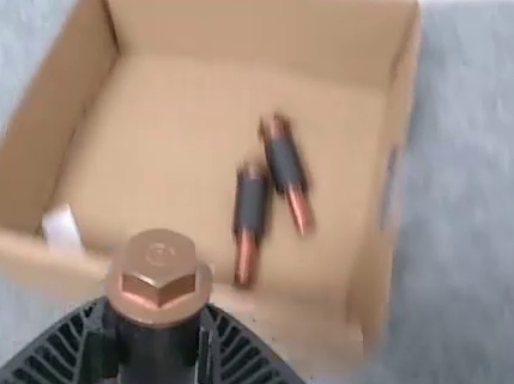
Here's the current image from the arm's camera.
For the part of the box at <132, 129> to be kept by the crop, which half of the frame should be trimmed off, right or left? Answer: right
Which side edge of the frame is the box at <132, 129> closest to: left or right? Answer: left
